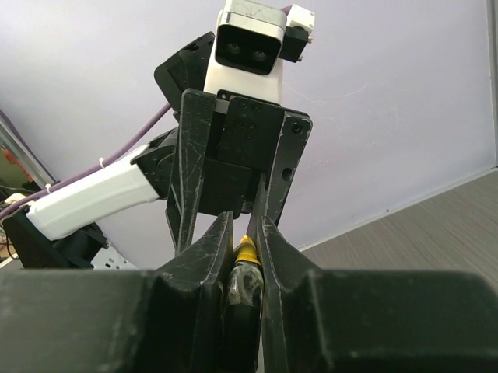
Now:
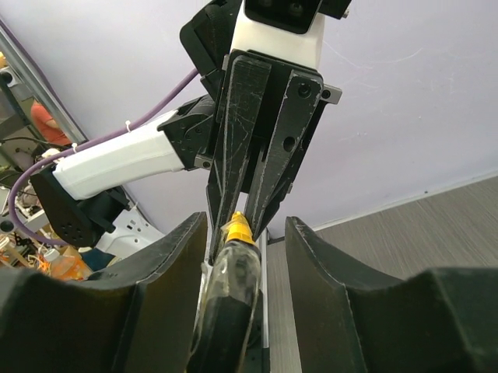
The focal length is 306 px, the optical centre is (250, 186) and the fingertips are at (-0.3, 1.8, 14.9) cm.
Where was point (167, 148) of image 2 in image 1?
[141, 180]
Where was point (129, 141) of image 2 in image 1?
[104, 176]
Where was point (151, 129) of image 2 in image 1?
[124, 163]
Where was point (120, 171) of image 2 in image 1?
[96, 207]
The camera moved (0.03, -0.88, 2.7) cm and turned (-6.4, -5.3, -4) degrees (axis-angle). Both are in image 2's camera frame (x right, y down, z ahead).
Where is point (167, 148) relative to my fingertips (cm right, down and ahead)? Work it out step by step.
In image 1: (141, 180)
Lens distortion: small
Without the rotation = (141, 180) rotated by (6.4, 5.3, 4) degrees = (173, 140)
Disparity in y = 140 - 148 = -8 px, too small to triangulate
Estimated depth ≈ 31.7 cm
Right of the camera = (x - centre x) × depth / focal length = (167 - 250) × 31.7 / 306 = -8.6 cm
Down from the camera = (y - centre y) × depth / focal length = (148 - 186) × 31.7 / 306 = -3.9 cm
From the fingertips = (right, down, depth) - fingertips = (-8.6, -3.9, 31.7) - (-0.3, 1.8, 14.9) = (-8.3, -5.7, 16.8) cm
Between the fingers? no
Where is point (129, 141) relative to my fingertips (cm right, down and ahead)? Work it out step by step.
In image 1: (104, 176)
Lens distortion: small
Without the rotation = (104, 176) rotated by (6.4, 5.3, 4) degrees = (138, 134)
Disparity in x = 138 - 129 = 9 px, too small to triangulate
Estimated depth ≈ 33.3 cm
Right of the camera = (x - centre x) × depth / focal length = (129 - 250) × 33.3 / 306 = -13.2 cm
Down from the camera = (y - centre y) × depth / focal length = (141 - 186) × 33.3 / 306 = -4.9 cm
From the fingertips = (right, down, depth) - fingertips = (-13.2, -4.9, 33.3) - (-0.3, 1.8, 14.9) = (-12.9, -6.7, 18.4) cm
Between the fingers? no
